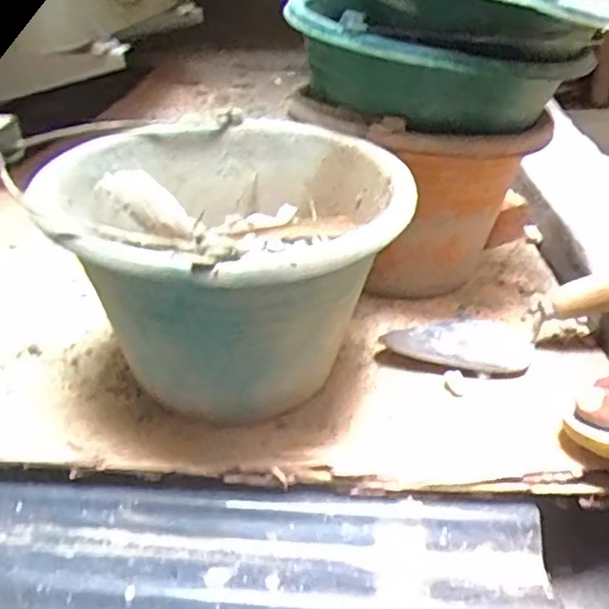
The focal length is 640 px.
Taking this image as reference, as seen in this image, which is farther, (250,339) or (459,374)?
(459,374)

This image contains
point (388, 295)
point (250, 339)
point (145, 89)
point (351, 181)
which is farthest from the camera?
point (145, 89)

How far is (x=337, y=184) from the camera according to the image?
538mm

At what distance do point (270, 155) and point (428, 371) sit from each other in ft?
0.782

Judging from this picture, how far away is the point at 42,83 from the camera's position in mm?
867

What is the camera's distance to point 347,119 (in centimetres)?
55.2

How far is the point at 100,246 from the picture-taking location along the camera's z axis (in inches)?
14.33

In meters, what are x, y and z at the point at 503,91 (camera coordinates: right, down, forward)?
(0.163, -0.174, 0.524)

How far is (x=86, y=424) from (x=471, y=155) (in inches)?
15.08

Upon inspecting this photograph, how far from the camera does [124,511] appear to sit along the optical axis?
450mm

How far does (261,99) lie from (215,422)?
3.178 ft

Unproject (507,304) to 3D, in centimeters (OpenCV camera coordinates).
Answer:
(20.9, 0.0, 65.8)

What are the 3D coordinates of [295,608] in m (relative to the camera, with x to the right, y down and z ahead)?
(-0.006, 0.185, 0.388)

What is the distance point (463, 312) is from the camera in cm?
64.4

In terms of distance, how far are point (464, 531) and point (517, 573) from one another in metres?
0.041

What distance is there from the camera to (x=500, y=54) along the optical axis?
492 mm

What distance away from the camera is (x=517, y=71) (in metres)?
0.511

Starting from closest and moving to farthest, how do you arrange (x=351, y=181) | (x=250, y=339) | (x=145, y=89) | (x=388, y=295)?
(x=250, y=339) < (x=351, y=181) < (x=388, y=295) < (x=145, y=89)

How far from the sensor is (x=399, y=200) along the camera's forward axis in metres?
0.446

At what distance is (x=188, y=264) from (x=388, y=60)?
0.834 feet

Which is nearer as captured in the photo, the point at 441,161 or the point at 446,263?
the point at 441,161

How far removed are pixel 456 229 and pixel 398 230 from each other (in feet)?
0.762

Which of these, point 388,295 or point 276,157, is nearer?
point 276,157
